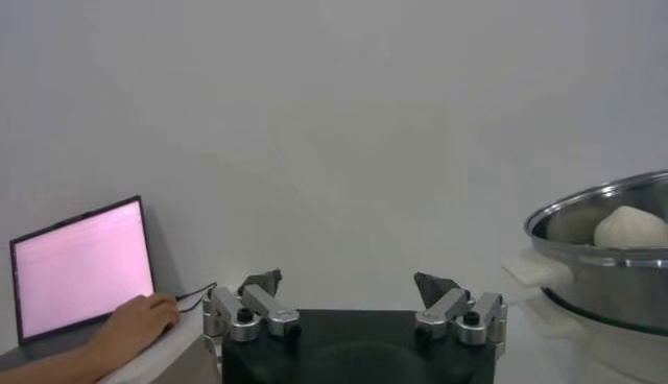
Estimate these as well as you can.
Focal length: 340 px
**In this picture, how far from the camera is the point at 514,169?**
Close to 0.655 m.

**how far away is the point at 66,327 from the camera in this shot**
0.743 m.

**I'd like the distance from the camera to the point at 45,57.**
Close to 0.765 m.

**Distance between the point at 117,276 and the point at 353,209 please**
My estimate is 0.527 m.

